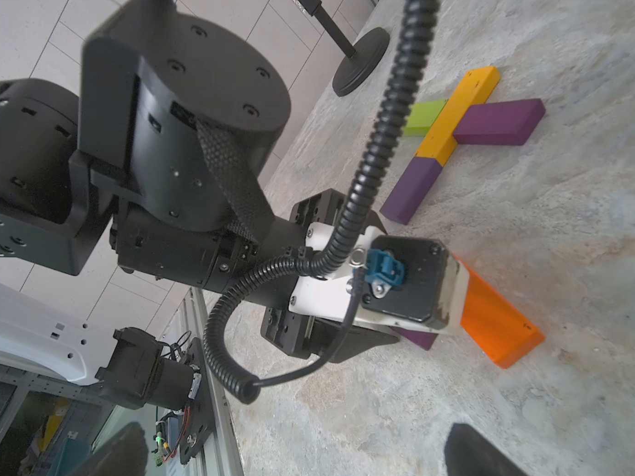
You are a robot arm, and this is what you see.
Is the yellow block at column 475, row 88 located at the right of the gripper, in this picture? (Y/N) Y
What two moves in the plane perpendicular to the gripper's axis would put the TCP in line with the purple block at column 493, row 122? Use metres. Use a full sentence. The sideways and vertical offset from the gripper's axis to the purple block at column 493, row 122 is 0.162 metres right and 0.069 metres up.
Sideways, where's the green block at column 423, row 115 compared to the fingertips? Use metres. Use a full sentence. The lateral offset of the green block at column 423, row 115 from the gripper fingertips is 0.135 metres right.
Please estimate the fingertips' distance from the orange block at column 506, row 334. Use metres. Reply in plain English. Straight-line range from the fingertips to the orange block at column 506, row 334: 0.151 metres.
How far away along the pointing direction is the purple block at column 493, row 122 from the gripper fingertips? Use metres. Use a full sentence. Depth-wise, along the approach, the purple block at column 493, row 122 lies in front of the fingers by 0.213 metres.
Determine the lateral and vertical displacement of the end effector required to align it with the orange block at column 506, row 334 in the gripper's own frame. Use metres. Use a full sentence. To line the gripper up with the orange block at column 506, row 334 in its own frame, it should move 0.123 metres right and 0.029 metres down.
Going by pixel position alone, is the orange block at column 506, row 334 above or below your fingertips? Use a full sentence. In the picture, the orange block at column 506, row 334 is above the fingertips.
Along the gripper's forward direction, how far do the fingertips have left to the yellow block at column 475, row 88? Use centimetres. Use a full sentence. The approach-axis offset between the TCP and the yellow block at column 475, row 88 is 26.3 centimetres.
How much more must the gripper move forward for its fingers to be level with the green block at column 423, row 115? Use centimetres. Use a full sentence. Along the gripper's pointing direction, the green block at column 423, row 115 lies ahead of the fingertips by 30.0 centimetres.
